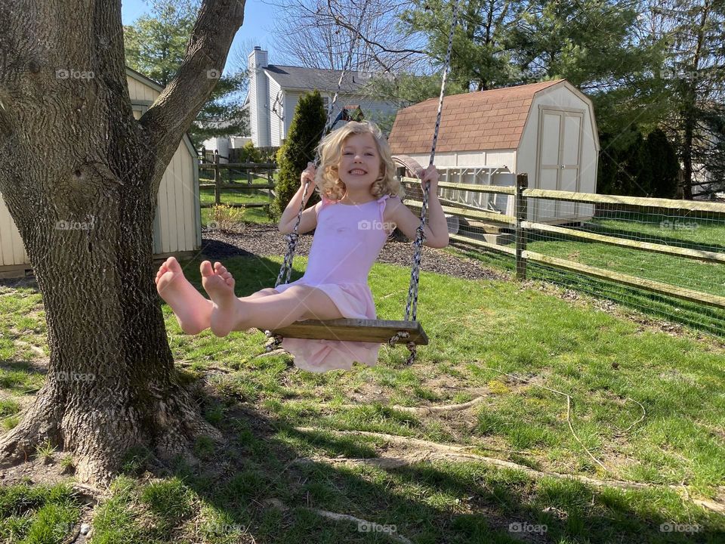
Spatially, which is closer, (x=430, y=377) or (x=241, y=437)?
(x=241, y=437)

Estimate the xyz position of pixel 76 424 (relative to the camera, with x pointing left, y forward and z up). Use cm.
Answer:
(157, 313, -84)

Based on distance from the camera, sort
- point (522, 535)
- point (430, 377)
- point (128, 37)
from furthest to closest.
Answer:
point (128, 37) > point (430, 377) > point (522, 535)

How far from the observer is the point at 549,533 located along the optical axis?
2.75 m

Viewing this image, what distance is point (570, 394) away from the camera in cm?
422

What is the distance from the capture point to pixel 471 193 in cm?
1237

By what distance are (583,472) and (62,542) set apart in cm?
272

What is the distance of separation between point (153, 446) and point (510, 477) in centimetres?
200

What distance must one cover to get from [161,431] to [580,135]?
12.1 m

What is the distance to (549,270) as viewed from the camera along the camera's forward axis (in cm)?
793

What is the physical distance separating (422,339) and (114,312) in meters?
1.68

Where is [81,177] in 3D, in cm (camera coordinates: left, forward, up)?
(141, 287, 47)

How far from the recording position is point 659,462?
3336 millimetres

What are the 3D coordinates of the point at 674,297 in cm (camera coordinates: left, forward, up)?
(-330, 604, -27)

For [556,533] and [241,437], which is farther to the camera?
[241,437]

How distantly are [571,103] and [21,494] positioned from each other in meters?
12.4

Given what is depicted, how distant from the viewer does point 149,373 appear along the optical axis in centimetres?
327

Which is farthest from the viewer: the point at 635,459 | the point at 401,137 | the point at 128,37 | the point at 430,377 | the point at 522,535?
the point at 128,37

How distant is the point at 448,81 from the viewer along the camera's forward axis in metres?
16.0

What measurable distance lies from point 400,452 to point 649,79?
1550 centimetres

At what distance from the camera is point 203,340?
5301 mm

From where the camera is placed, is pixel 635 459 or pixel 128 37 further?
pixel 128 37

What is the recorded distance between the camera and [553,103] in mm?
11828
